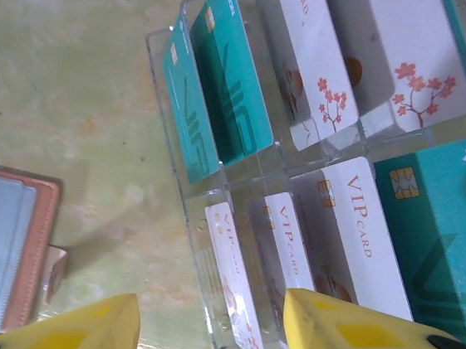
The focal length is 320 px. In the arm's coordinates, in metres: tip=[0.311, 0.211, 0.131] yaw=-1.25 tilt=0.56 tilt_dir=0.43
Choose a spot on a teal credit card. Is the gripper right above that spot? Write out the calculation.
Teal credit card: at (190, 113)
Going straight down, the gripper lands at: (222, 263)
Offset right in the picture ≈ -0.015 m
Offset up in the picture ≈ 0.085 m
Picture right, in the arm's axes = (cos(yaw), sin(yaw)) = (cos(-1.25), sin(-1.25)) = (0.315, -0.949)
Picture up, in the arm's axes = (-sin(yaw), cos(yaw)) = (0.949, 0.315)
Move = offset right × picture right + offset up × picture up = -0.015 × (0.315, -0.949) + 0.085 × (0.949, 0.315) = (0.076, 0.041) m
New position = tip + move = (0.311, 0.211) + (0.076, 0.041) = (0.387, 0.252) m
Distance to move = √(0.076² + 0.041²) = 0.086 m
Lined up (within 0.02 m)? 0.086 ≥ 0.02, so no
